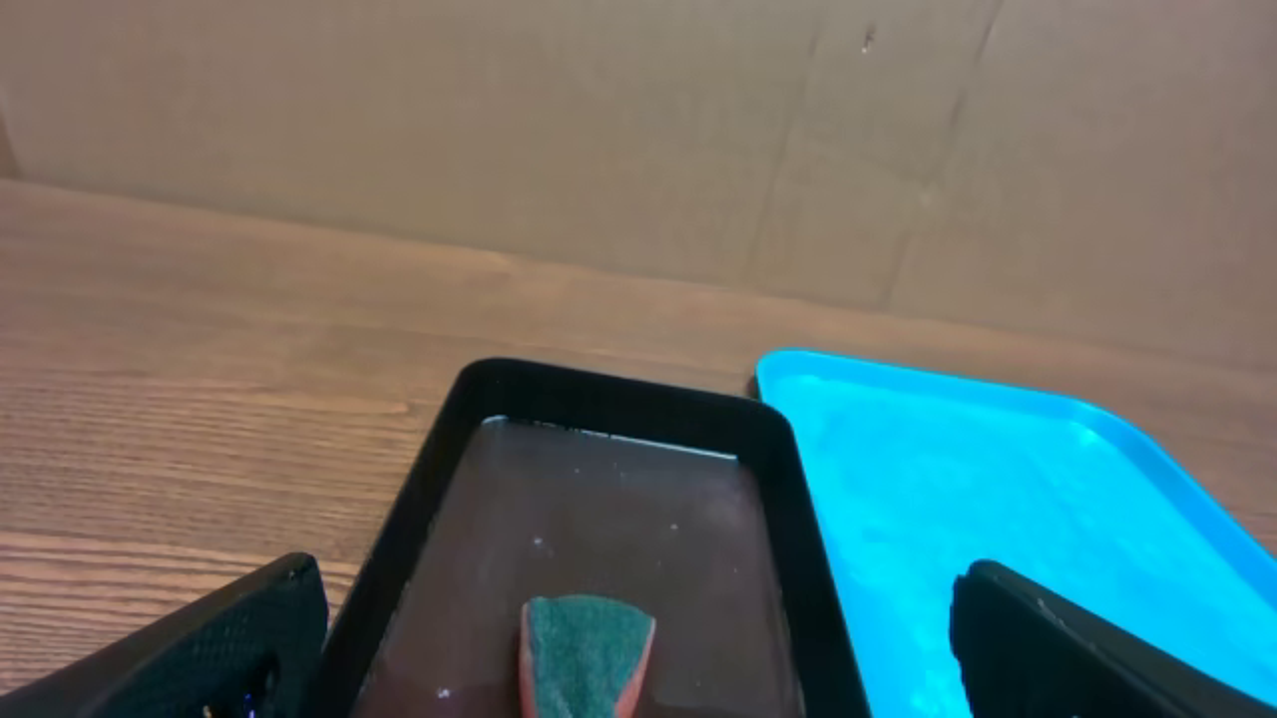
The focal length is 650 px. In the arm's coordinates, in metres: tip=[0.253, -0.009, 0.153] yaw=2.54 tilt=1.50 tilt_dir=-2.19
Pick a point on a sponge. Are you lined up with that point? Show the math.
Sponge: at (587, 635)
Spot straight below the gripper: below the picture
Offset right in the picture ≈ 0.007 m
Offset up in the picture ≈ 0.092 m
Picture right, in the arm's axes = (cos(yaw), sin(yaw)) = (cos(2.54), sin(2.54)) = (-0.824, 0.566)
Picture up, in the arm's axes = (-sin(yaw), cos(yaw)) = (-0.566, -0.824)
Move = offset right · picture right + offset up · picture up = 0.007 · (-0.824, 0.566) + 0.092 · (-0.566, -0.824) = (-0.058, -0.072) m
Goal = tip + move = (0.253, -0.009) + (-0.058, -0.072) = (0.195, -0.081) m
Length of the move = √((-0.058)² + (-0.072)²) = 0.092 m
Lined up (within 0.02 m)? 0.092 ≥ 0.02, so no
